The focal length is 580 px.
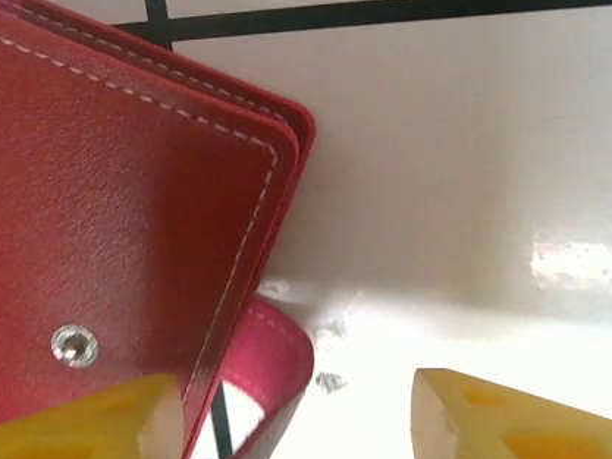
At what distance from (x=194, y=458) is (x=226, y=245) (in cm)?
7.0

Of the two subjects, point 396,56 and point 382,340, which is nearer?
point 396,56

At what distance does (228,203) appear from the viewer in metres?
0.090

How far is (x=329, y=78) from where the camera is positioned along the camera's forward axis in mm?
100

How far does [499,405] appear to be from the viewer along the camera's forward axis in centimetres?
7.9

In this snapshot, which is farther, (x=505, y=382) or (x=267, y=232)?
(x=505, y=382)

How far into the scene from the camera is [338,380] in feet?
0.407

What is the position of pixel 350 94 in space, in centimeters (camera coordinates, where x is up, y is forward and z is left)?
(2.4, 10.0, -0.8)

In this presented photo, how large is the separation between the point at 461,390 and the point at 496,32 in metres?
0.056

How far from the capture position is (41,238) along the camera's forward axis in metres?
0.097

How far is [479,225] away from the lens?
106 mm

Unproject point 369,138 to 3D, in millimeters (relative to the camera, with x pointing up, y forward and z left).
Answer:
(16, 103, -11)

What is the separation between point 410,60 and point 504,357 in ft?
0.197

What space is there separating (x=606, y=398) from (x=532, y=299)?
0.026 meters

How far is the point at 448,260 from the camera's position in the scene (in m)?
0.109

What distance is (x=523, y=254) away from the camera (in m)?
0.107

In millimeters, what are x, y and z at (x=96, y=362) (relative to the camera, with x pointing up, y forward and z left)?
(-24, 105, 38)

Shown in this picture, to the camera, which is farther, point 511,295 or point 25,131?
point 511,295

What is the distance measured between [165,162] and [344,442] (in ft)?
0.251

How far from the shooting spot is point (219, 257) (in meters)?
0.094
